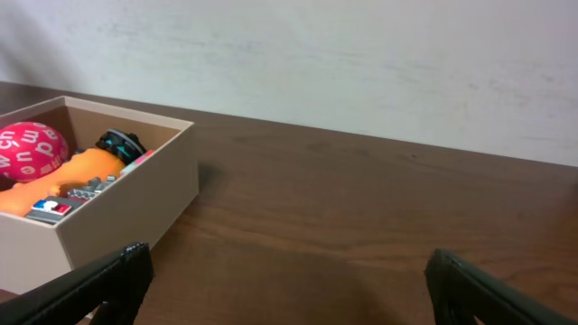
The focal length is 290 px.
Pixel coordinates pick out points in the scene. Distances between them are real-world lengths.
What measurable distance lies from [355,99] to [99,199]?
0.486m

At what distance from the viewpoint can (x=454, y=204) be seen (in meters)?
0.431

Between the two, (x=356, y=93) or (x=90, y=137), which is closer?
(x=90, y=137)

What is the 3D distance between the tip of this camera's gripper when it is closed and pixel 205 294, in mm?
207

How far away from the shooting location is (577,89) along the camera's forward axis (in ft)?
1.713

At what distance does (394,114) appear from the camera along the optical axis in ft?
1.933

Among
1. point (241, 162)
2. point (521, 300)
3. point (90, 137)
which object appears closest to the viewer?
point (521, 300)

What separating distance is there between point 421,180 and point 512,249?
157 mm

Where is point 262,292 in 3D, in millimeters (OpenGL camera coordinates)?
(-23, -124, -275)

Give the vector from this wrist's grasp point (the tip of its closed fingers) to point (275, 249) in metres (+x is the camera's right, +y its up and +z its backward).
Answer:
(-0.011, -0.062, -0.228)

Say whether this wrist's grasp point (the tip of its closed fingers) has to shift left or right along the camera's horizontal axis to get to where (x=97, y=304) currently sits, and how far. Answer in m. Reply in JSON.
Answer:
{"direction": "left", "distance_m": 0.046}

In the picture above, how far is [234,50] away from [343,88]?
0.739 feet

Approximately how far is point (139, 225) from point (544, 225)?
1.705ft

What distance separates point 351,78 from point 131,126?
0.396 m

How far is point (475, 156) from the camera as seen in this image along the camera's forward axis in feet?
1.912

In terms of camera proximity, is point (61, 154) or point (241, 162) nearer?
point (61, 154)

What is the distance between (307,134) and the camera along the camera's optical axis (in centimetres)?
59.4

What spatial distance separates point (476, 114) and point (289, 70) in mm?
375

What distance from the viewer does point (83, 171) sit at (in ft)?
0.992

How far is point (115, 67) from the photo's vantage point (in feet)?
2.026

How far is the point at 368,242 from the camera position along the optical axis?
1.136 ft

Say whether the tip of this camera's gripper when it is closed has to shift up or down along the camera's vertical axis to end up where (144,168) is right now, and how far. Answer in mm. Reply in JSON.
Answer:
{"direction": "up", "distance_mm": 29}

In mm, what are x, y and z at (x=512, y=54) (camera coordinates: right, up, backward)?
(395, 187, -507)

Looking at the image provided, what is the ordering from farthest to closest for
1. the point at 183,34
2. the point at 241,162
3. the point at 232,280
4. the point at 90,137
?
the point at 183,34
the point at 241,162
the point at 90,137
the point at 232,280

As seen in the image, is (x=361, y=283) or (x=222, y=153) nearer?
(x=361, y=283)

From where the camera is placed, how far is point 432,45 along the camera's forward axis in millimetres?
516

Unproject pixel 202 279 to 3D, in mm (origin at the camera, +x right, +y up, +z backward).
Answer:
(-80, -114, -281)
